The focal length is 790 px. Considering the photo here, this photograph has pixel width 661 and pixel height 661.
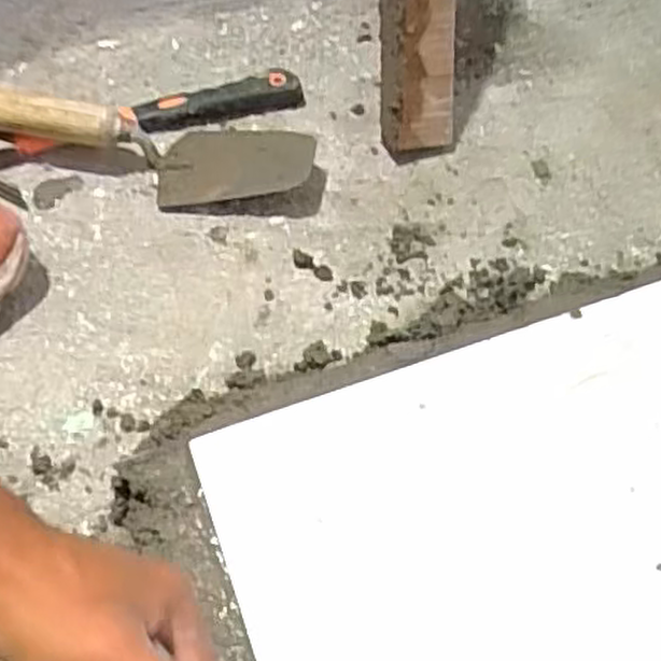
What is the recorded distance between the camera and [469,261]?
62.7cm

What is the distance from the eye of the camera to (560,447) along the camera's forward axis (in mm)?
508

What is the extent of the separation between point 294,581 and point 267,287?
23.7cm

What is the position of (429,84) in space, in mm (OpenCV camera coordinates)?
(82, -203, 659)

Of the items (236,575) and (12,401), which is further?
(12,401)

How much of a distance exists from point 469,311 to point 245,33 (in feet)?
1.25

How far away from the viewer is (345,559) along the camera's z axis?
482 millimetres

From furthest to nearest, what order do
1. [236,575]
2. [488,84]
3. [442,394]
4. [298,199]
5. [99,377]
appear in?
1. [488,84]
2. [298,199]
3. [99,377]
4. [442,394]
5. [236,575]

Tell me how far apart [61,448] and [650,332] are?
1.385 feet

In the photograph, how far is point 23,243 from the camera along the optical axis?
599 mm

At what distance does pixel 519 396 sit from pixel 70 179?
1.385 ft

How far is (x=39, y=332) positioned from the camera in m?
0.61

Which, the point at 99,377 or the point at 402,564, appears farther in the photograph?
the point at 99,377

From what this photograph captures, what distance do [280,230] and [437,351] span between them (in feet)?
0.59

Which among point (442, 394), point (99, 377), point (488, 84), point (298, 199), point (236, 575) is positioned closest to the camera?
point (236, 575)

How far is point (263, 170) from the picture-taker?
2.134 ft

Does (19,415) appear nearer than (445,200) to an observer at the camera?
Yes

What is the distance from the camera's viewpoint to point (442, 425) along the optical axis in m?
0.52

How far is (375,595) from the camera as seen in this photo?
1.541ft

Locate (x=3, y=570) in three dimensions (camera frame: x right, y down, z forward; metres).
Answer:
(-0.125, 0.092, 0.303)

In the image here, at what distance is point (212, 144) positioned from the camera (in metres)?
0.69

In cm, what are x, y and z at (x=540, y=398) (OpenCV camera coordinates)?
(14.2, 4.6, 52.6)

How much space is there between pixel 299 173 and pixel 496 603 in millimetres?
362
